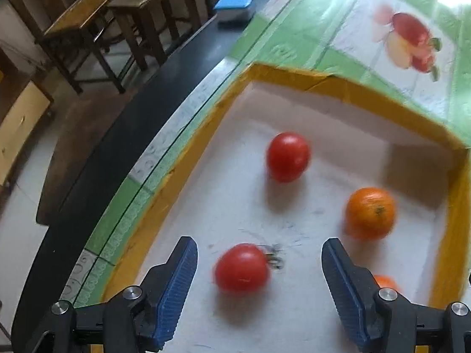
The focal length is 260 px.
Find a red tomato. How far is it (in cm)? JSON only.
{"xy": [288, 154], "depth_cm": 16.3}
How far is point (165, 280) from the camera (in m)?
0.08
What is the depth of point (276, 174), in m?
0.17
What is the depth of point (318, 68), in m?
0.21
